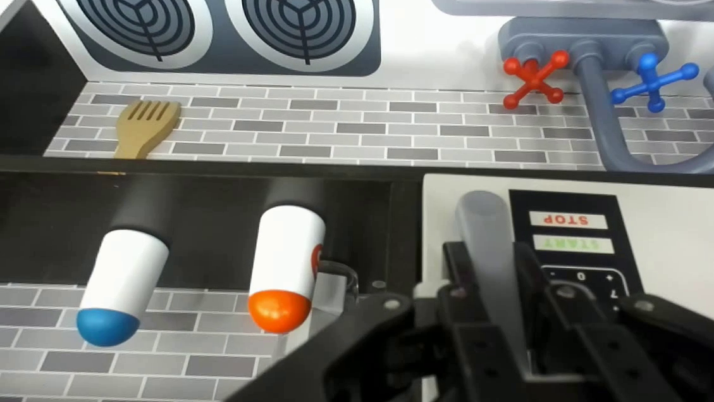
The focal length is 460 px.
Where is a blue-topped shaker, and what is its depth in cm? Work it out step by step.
Position in the image: (120, 288)
Edges: (100, 346), (141, 231)
Size in pixels = sqrt((141 - 100)^2 + (346 - 231)^2) = 122 px
Physical size: about 6.0 cm
Depth = focal length * physical size / size in pixels = 460 * 6.0 / 122 = 22.6 cm
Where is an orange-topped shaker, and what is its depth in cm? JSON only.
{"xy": [284, 266], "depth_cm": 21.3}
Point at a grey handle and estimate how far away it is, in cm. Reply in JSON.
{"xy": [486, 222], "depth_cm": 17.1}
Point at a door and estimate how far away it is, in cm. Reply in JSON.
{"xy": [680, 242], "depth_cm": 19.7}
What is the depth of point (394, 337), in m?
0.115
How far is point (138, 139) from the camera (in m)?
0.380
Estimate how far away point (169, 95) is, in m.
0.420
